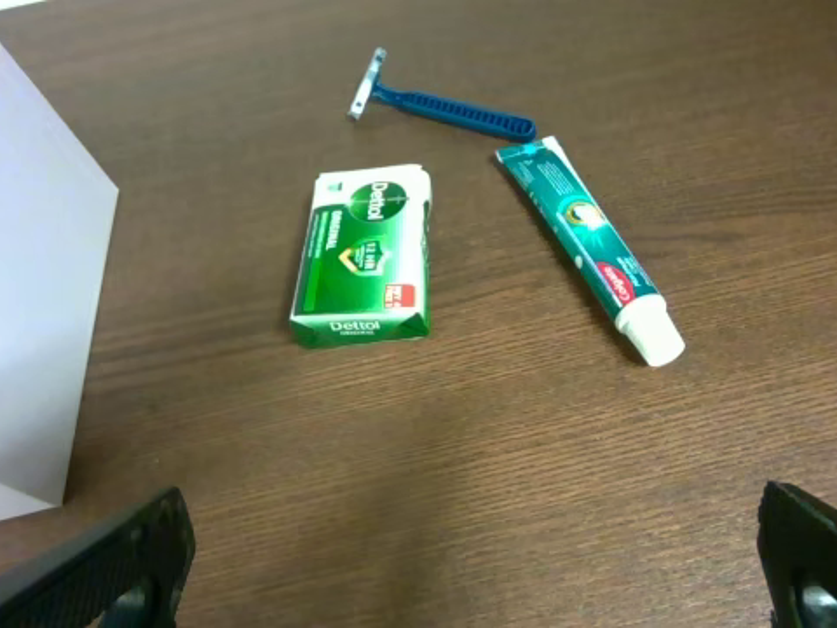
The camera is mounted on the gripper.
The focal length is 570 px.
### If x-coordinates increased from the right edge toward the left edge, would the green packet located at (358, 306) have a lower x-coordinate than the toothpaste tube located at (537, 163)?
No

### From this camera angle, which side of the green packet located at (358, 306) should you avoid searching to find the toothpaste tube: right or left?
Left

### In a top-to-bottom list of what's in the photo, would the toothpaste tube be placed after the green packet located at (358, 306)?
No

